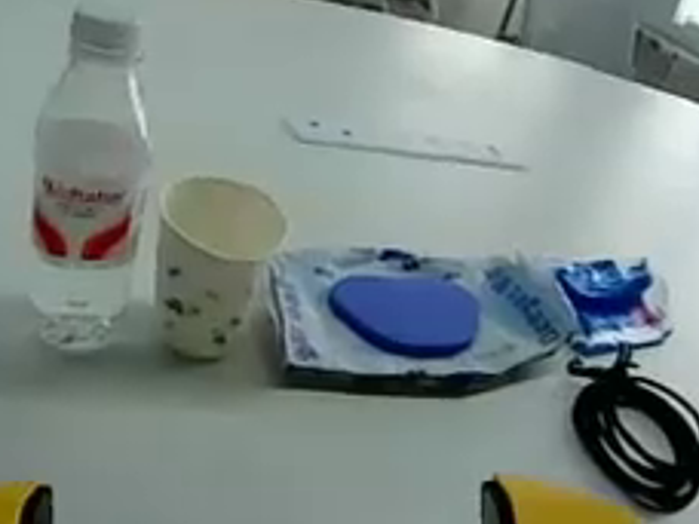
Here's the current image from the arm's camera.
1. is the paper cup seen at 225,228 left or right of the bottle seen at 96,157 in this picture?
a: left
b: right
b
2. Would you say the bottle seen at 96,157 is narrower than 0.03m?
a: No
b: Yes
a
3. Is the paper cup seen at 225,228 less wide than 0.022m?
a: Yes
b: No
b
